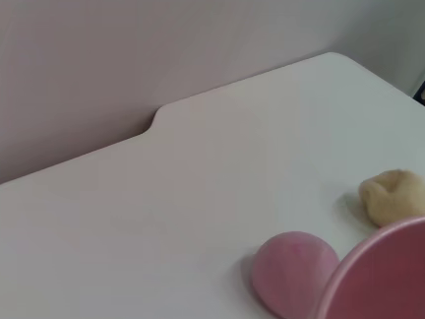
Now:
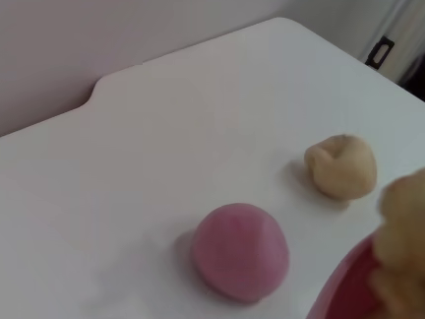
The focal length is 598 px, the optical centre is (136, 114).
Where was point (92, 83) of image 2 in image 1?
[152, 112]
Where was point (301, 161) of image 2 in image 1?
[355, 194]
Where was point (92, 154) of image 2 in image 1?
[154, 179]
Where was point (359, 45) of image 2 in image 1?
[408, 81]
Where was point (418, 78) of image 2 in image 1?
out of view
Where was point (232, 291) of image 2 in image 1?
[291, 316]
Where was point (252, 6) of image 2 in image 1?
[304, 41]
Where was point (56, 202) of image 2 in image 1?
[122, 223]
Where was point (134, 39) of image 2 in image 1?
[193, 72]
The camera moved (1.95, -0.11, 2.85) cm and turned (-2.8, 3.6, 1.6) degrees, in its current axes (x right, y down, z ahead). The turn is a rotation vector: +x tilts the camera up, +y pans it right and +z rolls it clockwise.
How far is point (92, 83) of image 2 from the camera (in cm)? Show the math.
Match in image 1: (152, 112)
Lens distortion: small
With the camera's turn undone = (152, 112) rotated by (2.8, -3.6, -1.6) degrees = (114, 83)
Disparity in x = 114 - 92 = 22 px
Pixels from centre = 114 - 136 = -22 px
Depth = (focal length * move right - pixels from centre * move ahead) / disparity = (598 * 1.95 - (-22) * 2.85) / 22 = (1166.1 - (-62.7)) / 22 = 1228.8 / 22 = 55.9 cm
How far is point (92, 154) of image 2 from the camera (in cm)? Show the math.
Match in image 1: (154, 179)
Lens distortion: small
With the camera's turn undone = (154, 179) rotated by (2.8, -3.6, -1.6) degrees = (118, 150)
Disparity in x = 118 - 92 = 26 px
Pixels from centre = 118 - 136 = -18 px
Depth = (focal length * move right - pixels from centre * move ahead) / disparity = (598 * 1.95 - (-18) * 2.85) / 26 = (1166.1 - (-51.3)) / 26 = 1217.4 / 26 = 46.8 cm
